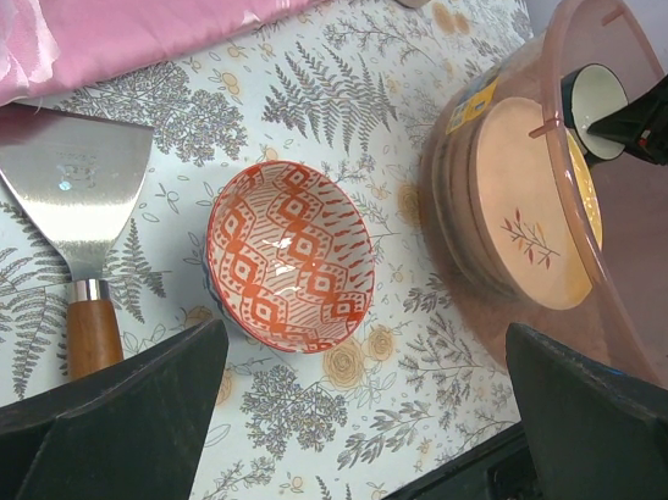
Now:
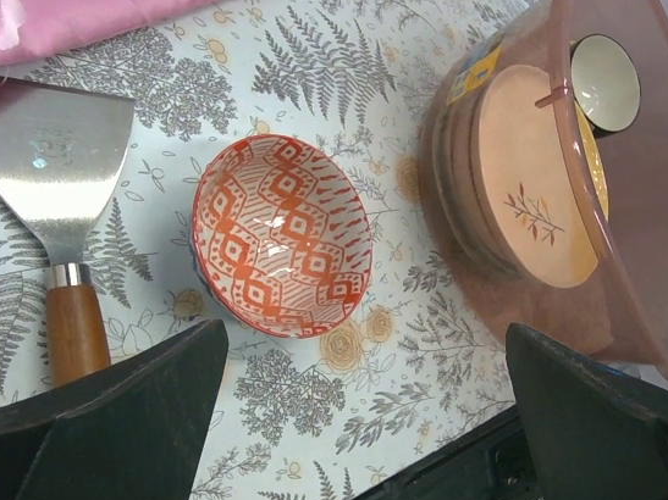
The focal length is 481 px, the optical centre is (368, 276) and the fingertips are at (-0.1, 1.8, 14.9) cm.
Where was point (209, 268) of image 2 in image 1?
[221, 286]
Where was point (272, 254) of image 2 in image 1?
[280, 273]
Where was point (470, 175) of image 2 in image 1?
[469, 200]
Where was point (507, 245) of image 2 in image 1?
[504, 268]
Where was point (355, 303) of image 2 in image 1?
[358, 321]
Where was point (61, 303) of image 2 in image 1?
[81, 316]
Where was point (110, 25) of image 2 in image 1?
[133, 59]
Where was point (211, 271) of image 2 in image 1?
[222, 289]
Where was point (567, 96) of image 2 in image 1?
[558, 128]
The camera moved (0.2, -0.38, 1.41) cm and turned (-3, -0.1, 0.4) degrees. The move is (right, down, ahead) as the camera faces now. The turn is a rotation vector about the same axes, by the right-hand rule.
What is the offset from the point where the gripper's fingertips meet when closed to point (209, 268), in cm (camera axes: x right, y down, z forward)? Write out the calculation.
In image 1: (221, 286)
Lens distortion: small, but the parallax is too slight for a reliable depth
Depth: about 27.5 cm
Right of the camera = (x - centre x) * depth / focal length = (209 - 368) * 27.5 / 481 = -9.1 cm
Down from the camera = (y - centre y) * depth / focal length = (268 - 276) * 27.5 / 481 = -0.5 cm
From the fingertips = (right, down, depth) - fingertips = (-9.1, -0.5, 27.5) - (-0.1, 1.8, 14.9) = (-9.0, -2.3, 12.6) cm
Between the fingers? no
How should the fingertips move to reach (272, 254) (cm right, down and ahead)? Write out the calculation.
In image 1: (280, 273)
Lens distortion: small
Without the rotation = (280, 273) rotated by (3, 0.1, -0.4) degrees = (281, 248)
Parallax in x = 281 - 272 = 9 px, too small to triangulate
Depth: about 31.4 cm
Right of the camera = (x - centre x) * depth / focal length = (272 - 368) * 31.4 / 481 = -6.3 cm
Down from the camera = (y - centre y) * depth / focal length = (254 - 276) * 31.4 / 481 = -1.4 cm
From the fingertips = (right, down, depth) - fingertips = (-6.3, -1.4, 31.4) - (-0.1, 1.8, 14.9) = (-6.2, -3.2, 16.5) cm
Between the fingers? no
